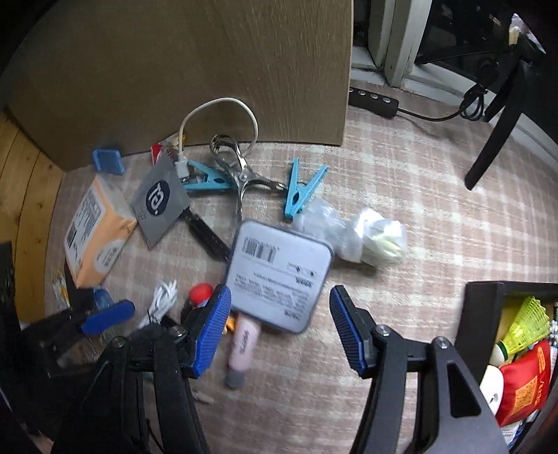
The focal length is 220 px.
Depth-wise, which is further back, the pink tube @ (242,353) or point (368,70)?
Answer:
point (368,70)
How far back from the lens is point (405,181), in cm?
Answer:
approx. 19.5 cm
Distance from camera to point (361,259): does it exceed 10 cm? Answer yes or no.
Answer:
yes
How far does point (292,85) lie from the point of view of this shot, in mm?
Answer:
approx. 143 mm
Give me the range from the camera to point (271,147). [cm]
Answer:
approx. 22.5 cm
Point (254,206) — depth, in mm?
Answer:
approx. 214 mm
